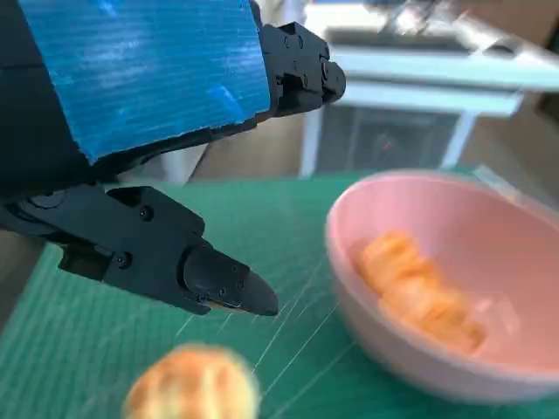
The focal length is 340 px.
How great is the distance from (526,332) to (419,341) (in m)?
0.138

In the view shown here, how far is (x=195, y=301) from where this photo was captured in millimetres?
96

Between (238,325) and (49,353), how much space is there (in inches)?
5.59

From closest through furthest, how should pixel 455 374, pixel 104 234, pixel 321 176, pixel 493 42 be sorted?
pixel 104 234, pixel 455 374, pixel 321 176, pixel 493 42

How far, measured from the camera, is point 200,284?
94mm

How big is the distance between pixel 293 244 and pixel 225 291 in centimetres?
27.3

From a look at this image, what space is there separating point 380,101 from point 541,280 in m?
0.825

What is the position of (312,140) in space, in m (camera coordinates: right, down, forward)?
(0.131, -0.275, 1.331)

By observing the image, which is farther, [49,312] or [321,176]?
[321,176]

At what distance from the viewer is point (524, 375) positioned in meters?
0.171

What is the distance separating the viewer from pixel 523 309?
0.895ft

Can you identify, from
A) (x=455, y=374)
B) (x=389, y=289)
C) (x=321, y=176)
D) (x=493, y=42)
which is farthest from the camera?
(x=493, y=42)

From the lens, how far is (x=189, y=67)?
2.40 inches

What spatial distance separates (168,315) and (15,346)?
111 mm

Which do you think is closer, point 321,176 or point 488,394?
point 488,394

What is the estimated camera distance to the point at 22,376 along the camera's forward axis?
240mm

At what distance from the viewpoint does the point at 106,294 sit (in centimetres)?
30.1

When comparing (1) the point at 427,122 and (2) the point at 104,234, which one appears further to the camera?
(1) the point at 427,122

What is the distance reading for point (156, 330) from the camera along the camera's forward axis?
0.277 meters

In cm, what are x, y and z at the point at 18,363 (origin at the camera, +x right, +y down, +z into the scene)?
(-18.9, 11.0, 24.7)

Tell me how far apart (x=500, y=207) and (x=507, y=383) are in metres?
0.183

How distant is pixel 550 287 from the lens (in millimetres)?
265

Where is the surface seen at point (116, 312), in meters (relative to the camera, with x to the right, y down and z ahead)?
(-0.137, 0.086, 0.287)
